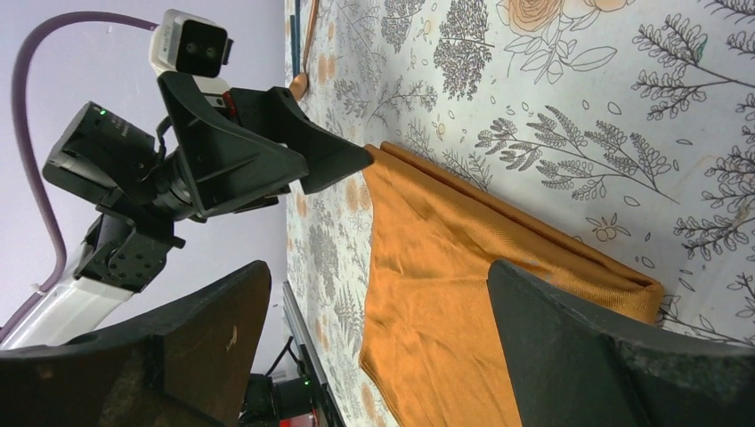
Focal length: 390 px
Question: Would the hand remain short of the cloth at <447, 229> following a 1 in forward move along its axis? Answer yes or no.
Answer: Yes.

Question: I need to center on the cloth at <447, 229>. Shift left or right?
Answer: Right.

